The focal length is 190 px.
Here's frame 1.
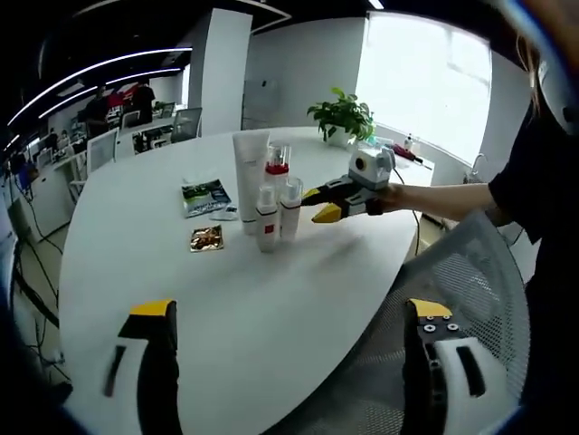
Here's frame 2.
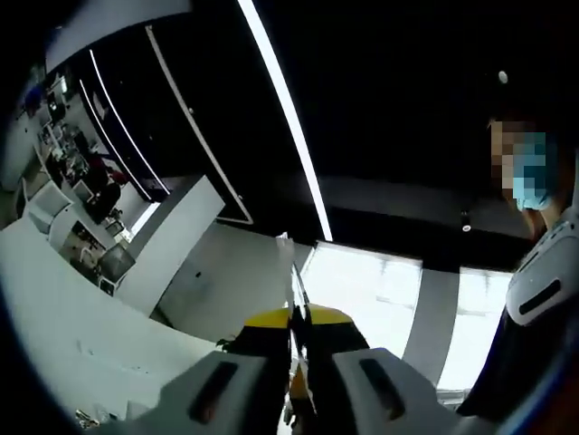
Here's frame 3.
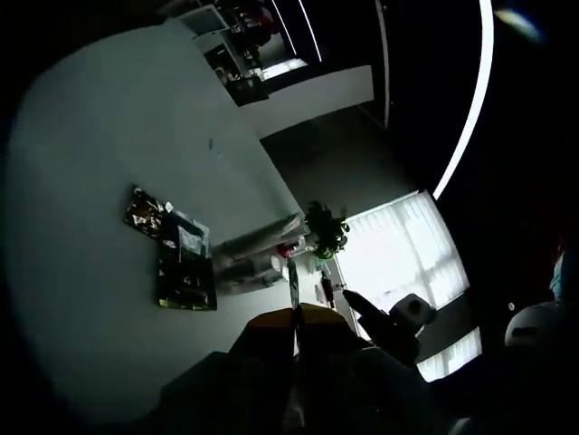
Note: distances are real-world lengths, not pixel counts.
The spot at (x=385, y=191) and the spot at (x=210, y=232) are 286.8 centimeters apart.
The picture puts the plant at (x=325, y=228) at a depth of 115.8 centimeters.
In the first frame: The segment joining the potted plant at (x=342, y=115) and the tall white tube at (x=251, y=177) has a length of 87.0 centimeters.
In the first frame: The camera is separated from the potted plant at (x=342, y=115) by 92.2 centimeters.
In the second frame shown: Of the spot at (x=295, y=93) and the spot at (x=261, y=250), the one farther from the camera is the spot at (x=261, y=250).
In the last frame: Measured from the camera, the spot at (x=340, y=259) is 257.4 centimeters away.
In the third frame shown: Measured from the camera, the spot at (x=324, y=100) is 260.8 centimeters away.
